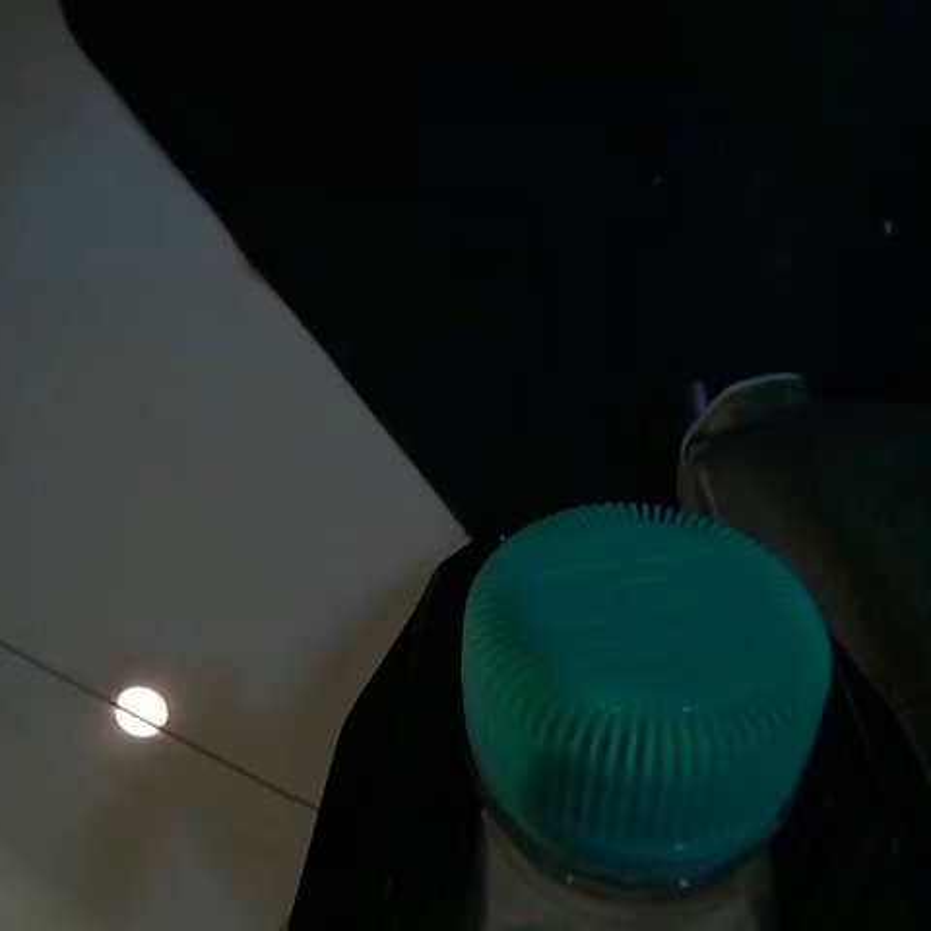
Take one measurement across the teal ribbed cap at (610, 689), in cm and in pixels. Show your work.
Real span ≈ 3.1 cm
Edges: (465, 680), (823, 703)
Span in pixels = √((823 - 465)² + (703 - 680)²) = 359 px
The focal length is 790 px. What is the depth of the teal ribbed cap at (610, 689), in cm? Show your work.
Depth = focal length × real span / span in pixels = 790 × 3.1 / 359 = 6.8 cm
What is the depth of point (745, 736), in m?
0.06
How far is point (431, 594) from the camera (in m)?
0.08
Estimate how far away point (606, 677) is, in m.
0.06
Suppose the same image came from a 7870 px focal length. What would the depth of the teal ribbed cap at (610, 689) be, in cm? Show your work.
Depth = focal length × real span / span in pixels = 7870 × 3.1 / 359 = 68.0 cm
